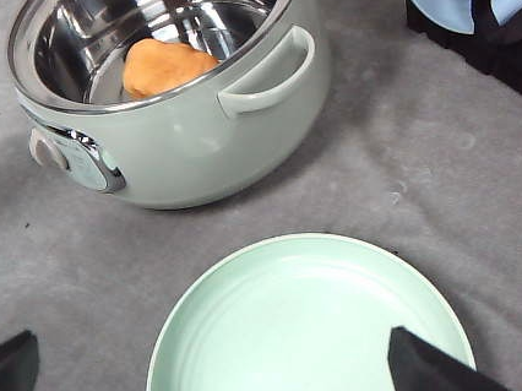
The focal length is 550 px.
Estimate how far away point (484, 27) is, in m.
0.43
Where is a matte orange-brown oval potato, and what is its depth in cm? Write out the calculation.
Location: (158, 68)
Edge pixels: (123, 78), (193, 49)
Size in the image = sqrt((193 - 123)^2 + (78 - 49)^2) = 76 px
True size: about 6.1 cm
Depth = focal length * true size / size in the image = 550 * 6.1 / 76 = 44.1 cm
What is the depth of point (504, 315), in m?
0.35
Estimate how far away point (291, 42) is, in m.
0.37
